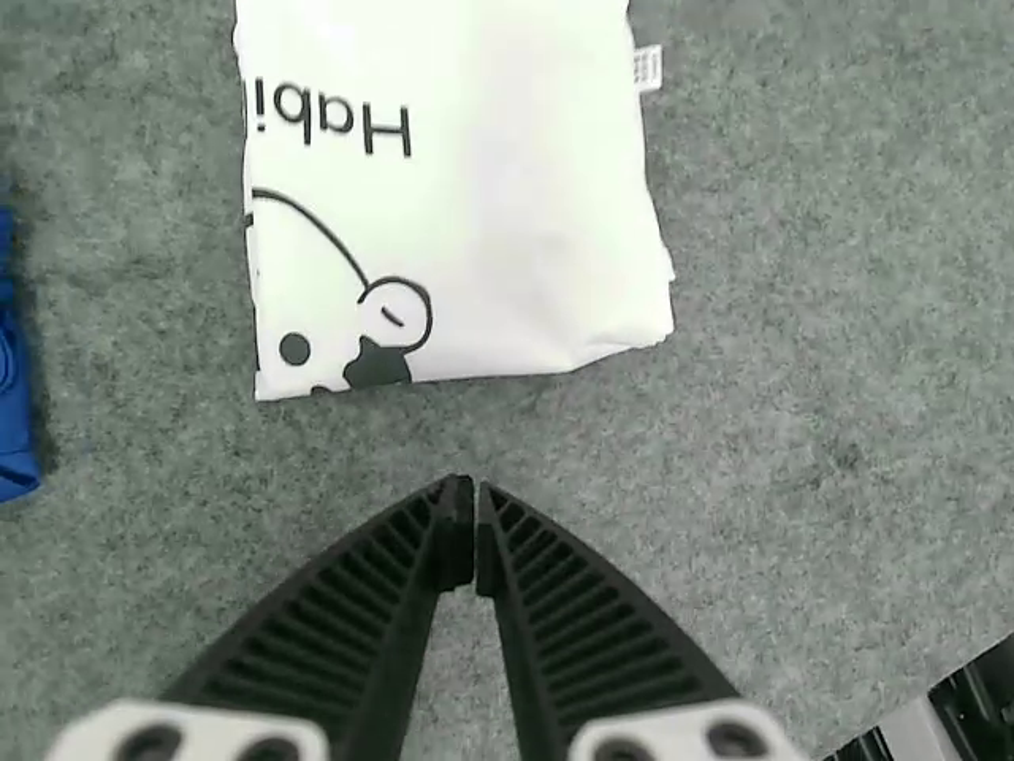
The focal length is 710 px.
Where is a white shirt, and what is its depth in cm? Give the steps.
Position in the image: (452, 175)
Edge pixels: (244, 201), (646, 176)
Size in pixels = sqrt((646 - 244)^2 + (201 - 176)^2) = 403 px
Physical size ≈ 13.9 cm
Depth = focal length * physical size / size in pixels = 710 * 13.9 / 403 = 24.5 cm
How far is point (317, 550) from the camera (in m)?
0.244
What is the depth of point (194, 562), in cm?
23.4
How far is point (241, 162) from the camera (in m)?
0.251
